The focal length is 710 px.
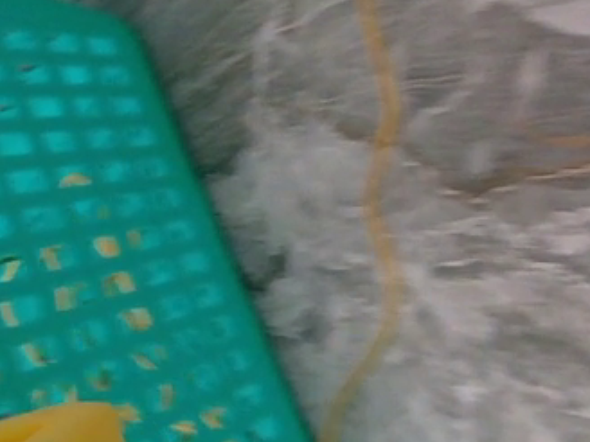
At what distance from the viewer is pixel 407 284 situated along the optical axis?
0.18 metres

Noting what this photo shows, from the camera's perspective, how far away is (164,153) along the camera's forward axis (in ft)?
0.75

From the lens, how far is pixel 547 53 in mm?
139

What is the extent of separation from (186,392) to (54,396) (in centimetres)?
3.7

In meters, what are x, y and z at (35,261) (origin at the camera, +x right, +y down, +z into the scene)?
(-0.060, 0.009, 0.178)

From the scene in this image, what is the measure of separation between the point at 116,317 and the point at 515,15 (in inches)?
4.79

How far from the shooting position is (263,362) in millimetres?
222

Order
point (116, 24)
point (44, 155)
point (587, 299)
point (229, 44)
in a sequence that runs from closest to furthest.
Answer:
point (587, 299) < point (44, 155) < point (229, 44) < point (116, 24)

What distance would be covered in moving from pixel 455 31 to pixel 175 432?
0.395 feet

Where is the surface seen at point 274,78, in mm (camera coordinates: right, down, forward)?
(-6, -41, 204)

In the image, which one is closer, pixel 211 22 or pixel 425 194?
pixel 425 194

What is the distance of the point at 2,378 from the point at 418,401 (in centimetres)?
10.0

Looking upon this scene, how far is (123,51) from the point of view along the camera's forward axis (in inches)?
9.20

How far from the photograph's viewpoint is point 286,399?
222 mm

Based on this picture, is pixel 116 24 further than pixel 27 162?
Yes

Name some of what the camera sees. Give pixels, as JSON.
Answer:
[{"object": "loose orange strand", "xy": [385, 159]}]

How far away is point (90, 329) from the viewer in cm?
18.1

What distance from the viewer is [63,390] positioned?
0.17m
